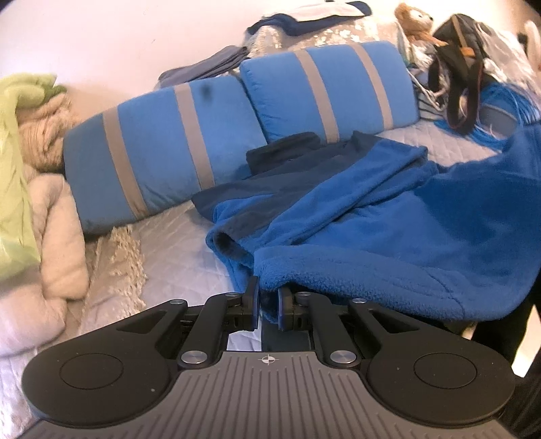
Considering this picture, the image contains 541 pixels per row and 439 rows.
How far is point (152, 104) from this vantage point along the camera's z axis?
1.686ft

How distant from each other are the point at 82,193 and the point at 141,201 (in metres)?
0.163

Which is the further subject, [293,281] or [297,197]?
[297,197]

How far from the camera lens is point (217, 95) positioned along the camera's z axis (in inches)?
22.40

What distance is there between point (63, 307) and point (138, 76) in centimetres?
81.9

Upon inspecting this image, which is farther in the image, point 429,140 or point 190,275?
point 429,140

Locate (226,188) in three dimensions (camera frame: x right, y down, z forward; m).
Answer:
(-0.091, -0.081, 0.518)

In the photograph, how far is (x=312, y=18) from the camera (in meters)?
0.563

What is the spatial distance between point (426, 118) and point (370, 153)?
1.537 ft

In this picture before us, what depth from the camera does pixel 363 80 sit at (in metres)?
0.630

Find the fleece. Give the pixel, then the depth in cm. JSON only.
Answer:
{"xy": [389, 236], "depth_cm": 31.6}

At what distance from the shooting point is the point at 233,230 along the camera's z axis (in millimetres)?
344

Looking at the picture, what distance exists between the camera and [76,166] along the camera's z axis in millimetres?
472

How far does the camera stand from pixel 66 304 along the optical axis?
1.149ft

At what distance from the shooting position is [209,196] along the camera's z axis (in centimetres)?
51.7

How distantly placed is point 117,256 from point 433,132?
0.957 meters

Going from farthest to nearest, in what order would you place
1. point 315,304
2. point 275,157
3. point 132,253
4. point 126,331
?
point 275,157, point 132,253, point 315,304, point 126,331

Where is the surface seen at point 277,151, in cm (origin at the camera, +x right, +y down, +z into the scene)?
(2.1, -18.5, 59.3)
